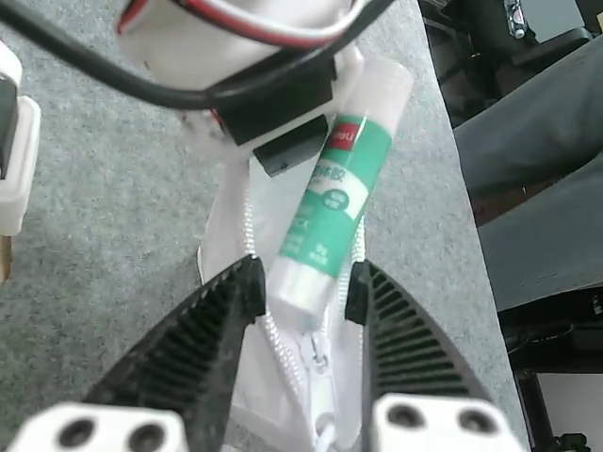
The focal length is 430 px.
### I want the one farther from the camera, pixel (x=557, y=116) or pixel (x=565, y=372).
Pixel (x=565, y=372) sits farther back.

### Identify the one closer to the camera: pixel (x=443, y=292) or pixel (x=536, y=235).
Closer: pixel (x=443, y=292)

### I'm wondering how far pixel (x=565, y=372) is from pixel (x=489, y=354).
approx 126.6 cm

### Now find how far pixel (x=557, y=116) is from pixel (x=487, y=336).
43.5 cm

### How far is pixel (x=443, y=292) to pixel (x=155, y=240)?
About 30.6 cm apart.

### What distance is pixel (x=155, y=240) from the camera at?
Maybe 30.8 cm.

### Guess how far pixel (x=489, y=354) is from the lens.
Around 47.1 cm.

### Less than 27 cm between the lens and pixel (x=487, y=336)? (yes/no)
no

